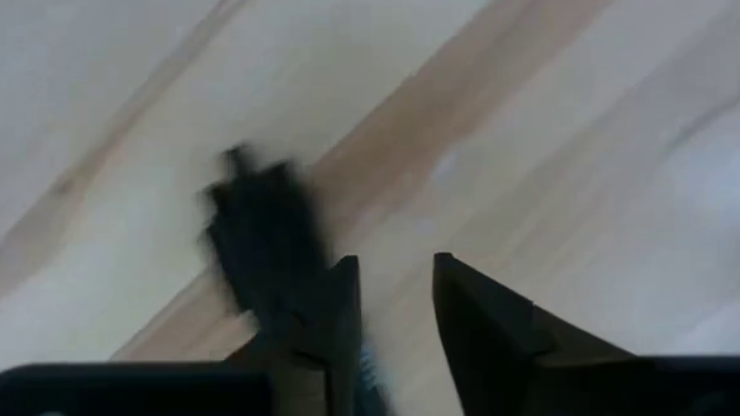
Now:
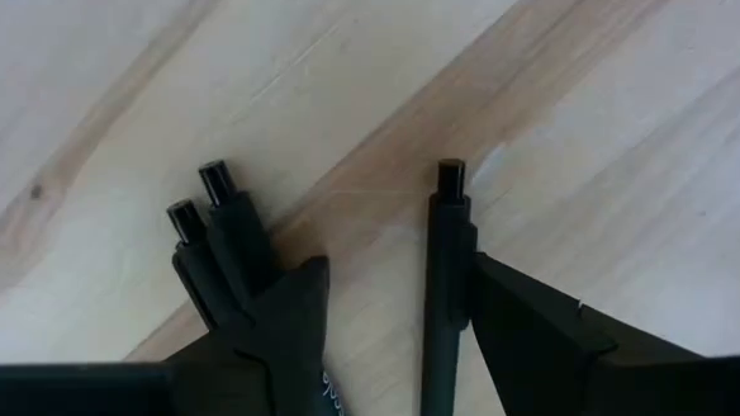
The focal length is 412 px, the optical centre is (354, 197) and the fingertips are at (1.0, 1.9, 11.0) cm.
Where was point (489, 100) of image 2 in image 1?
[451, 99]
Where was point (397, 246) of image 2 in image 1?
[377, 228]
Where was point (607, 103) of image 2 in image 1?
[541, 107]
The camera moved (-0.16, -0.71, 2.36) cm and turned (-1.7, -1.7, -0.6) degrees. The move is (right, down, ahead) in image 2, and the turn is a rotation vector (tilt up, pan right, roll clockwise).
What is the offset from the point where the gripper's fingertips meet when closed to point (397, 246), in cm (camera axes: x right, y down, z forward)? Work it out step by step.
In image 1: (377, 228)
Lens distortion: small
Without the rotation = (377, 228) rotated by (1.7, 1.7, 0.6) degrees = (389, 216)
Shift in y = 216 − 246 = -30 px
Pixels from centre = 216 − 197 = 19 px
Depth = (focal length × move down − pixels from centre × move ahead) / shift = (412 × (-0.71) − 19 × 2.36) / (-30) = (-292.52 − 44.84) / (-30) = -337.36 / (-30) = 11.2 cm
Right of the camera = (x − centre x) × depth / focal length = (397 − 354) × 11.2 / 412 = 1.2 cm
Down from the camera = (y − centre y) × depth / focal length = (246 − 197) × 11.2 / 412 = 1.3 cm
From the fingertips = (right, down, depth) − fingertips = (1.2, 1.3, 11.2) − (1.0, 1.9, 11.0) = (0.2, -0.6, 0.2) cm
Between the fingers? maybe
